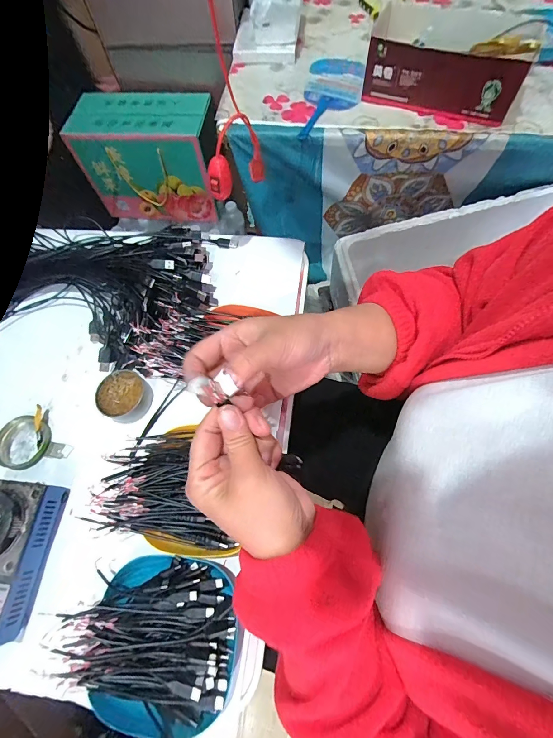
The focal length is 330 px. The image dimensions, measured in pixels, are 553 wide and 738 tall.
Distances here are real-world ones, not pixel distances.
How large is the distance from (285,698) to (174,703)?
13.5cm

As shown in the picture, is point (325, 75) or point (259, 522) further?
point (325, 75)

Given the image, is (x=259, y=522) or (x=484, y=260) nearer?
(x=259, y=522)

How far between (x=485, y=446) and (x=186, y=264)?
1.402 feet

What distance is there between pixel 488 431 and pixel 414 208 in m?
0.704

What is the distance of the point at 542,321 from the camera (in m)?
0.201

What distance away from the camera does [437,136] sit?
0.595 metres

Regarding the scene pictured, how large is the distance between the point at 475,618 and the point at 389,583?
76 mm

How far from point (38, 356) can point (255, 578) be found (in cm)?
45.2

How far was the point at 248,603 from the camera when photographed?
0.218 metres

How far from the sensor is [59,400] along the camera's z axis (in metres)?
0.456

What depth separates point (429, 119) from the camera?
0.597 meters

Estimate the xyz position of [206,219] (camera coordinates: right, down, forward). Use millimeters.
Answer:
(-194, -411, 919)

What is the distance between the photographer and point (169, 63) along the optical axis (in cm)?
73.2

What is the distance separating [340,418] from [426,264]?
543 millimetres

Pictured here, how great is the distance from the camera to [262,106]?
2.136 ft

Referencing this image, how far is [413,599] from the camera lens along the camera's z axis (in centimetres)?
21.6

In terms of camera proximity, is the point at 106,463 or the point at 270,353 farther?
the point at 106,463

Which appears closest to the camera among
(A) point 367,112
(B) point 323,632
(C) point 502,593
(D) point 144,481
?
(C) point 502,593

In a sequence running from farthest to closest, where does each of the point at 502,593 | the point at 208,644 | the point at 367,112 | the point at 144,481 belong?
the point at 367,112, the point at 144,481, the point at 208,644, the point at 502,593

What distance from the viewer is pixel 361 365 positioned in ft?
1.051

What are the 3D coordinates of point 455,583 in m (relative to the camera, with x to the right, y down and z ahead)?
(0.106, 0.127, 0.198)

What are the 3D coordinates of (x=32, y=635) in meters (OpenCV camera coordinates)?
(-0.227, 0.248, 0.311)
